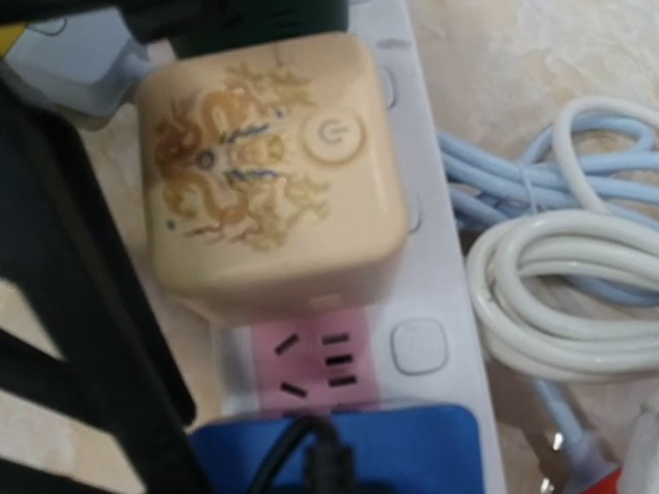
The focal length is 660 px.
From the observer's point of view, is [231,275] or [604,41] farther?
[604,41]

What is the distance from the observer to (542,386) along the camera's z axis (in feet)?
0.710

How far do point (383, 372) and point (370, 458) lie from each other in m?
0.060

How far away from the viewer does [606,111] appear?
0.273 meters

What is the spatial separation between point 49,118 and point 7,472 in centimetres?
7.4

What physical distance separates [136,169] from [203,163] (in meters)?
0.129

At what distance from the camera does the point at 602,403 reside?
234 millimetres

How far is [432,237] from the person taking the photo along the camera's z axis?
7.83 inches

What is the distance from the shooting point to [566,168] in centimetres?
22.3

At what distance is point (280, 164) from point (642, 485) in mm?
127

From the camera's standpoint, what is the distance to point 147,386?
3.83 inches

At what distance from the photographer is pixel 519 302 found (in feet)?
0.628

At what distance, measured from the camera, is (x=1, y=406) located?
218mm

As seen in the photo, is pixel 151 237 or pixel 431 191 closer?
pixel 151 237

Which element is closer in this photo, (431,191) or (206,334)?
(431,191)

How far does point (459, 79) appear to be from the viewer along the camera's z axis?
0.949 ft

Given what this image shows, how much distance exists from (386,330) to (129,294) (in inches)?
2.93

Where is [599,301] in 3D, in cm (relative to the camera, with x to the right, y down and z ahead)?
(10.8, 2.1, 25.1)

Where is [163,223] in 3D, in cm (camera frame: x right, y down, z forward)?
(-3.6, -0.5, 13.9)

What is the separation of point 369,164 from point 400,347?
0.067 m

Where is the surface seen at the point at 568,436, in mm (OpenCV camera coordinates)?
(80, 63, 208)

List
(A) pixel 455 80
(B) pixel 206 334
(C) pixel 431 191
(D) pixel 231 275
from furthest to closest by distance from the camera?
(A) pixel 455 80
(B) pixel 206 334
(C) pixel 431 191
(D) pixel 231 275

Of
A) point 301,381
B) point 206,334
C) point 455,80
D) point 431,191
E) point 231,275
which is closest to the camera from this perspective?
point 231,275
